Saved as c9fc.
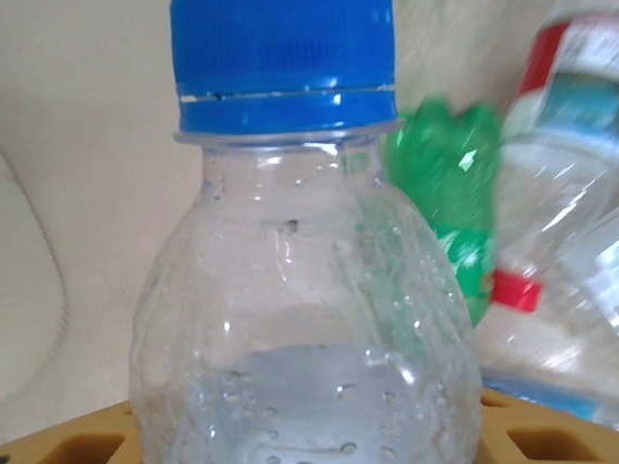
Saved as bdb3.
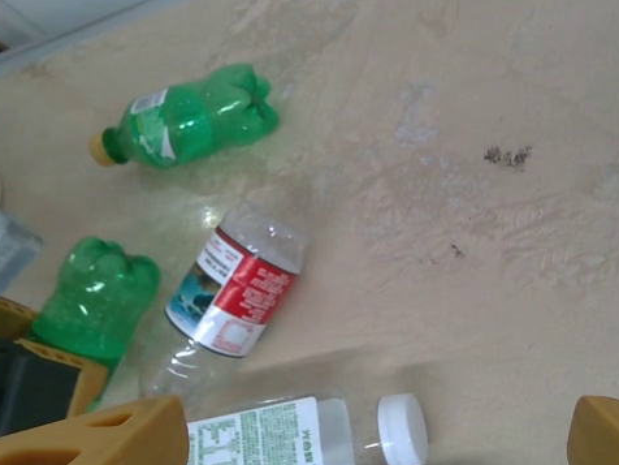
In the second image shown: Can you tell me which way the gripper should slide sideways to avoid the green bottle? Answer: Right
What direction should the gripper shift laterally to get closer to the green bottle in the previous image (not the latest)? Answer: Right
